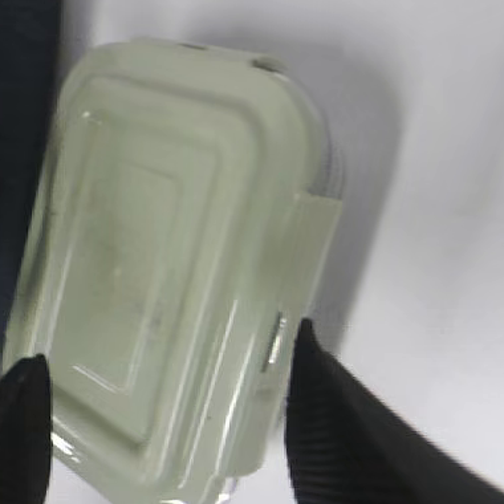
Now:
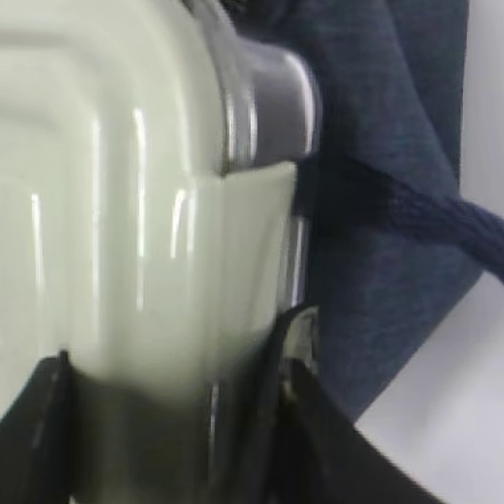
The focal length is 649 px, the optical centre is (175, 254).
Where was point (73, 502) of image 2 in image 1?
on the gripper
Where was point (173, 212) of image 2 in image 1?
moved
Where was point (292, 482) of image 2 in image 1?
on the gripper
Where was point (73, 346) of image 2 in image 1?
moved
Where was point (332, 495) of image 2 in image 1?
on the gripper
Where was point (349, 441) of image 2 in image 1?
on the gripper
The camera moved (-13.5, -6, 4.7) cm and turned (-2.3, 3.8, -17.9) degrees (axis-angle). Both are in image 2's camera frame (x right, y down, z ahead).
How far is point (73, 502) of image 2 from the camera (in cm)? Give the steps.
Match in image 1: it moves with the camera, so can't triangulate
Depth by eye ≈ 9.1 cm
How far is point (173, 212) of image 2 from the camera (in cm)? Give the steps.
Match in image 1: it moved, so can't triangulate
Depth by eye ≈ 9.4 cm
